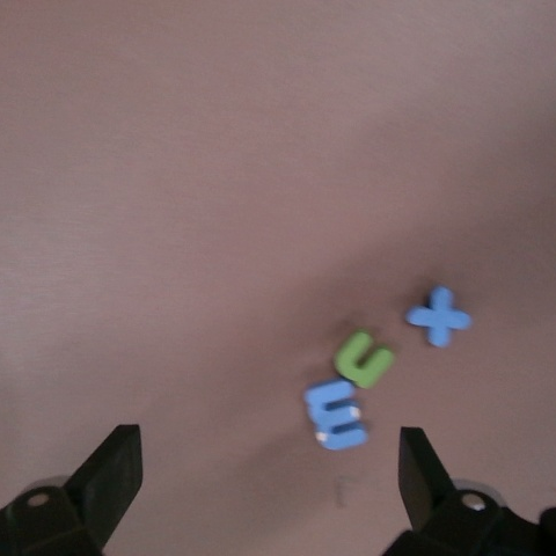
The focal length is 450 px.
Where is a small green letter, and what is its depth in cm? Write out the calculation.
Position in the image: (365, 359)
Opposite edges: (343, 344), (381, 376)
Size in the image = √((381 − 343)² + (376 − 344)²) = 50 px
Physical size ≈ 2.6 cm
Depth = focal length × physical size / size in the image = 450 × 2.6 / 50 = 23.4 cm
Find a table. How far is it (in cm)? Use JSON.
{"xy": [154, 174], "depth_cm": 21.5}
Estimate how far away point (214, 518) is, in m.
0.250
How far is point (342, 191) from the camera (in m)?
0.217
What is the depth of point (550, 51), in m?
0.206
